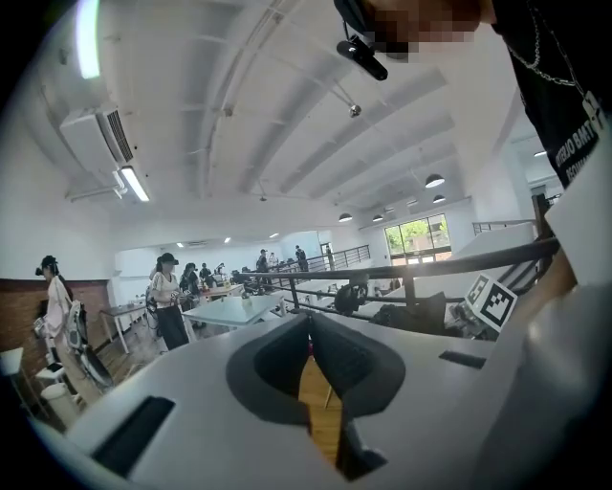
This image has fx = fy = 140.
### Give the depth of the point at (377, 143) relative to the camera.
3.04m

### Tell me the distance between the point at (253, 157) and the point at (391, 160).
3.88m

### Report the point-to-point distance between the point at (196, 184) and the point at (377, 143).
4.66m

### Tell me whether the point at (391, 160) is closer to the camera than the point at (273, 302).
No

### the camera and the point at (253, 157) less than 4m apart?
Yes

### Figure out whether the point at (311, 130) or the point at (310, 172) is nearer the camera.
The point at (311, 130)

### Distance of the point at (196, 184) from the lens?
2.91m

